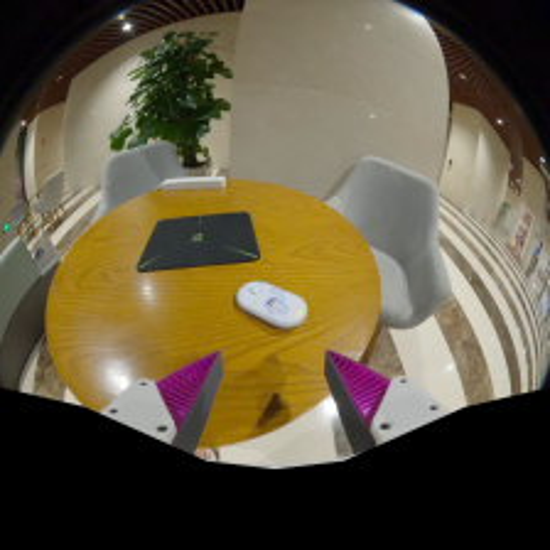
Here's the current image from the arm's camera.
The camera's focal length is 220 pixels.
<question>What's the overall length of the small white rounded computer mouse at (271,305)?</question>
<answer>about 11 centimetres</answer>
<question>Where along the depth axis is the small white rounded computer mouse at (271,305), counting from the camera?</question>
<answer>about 30 centimetres</answer>
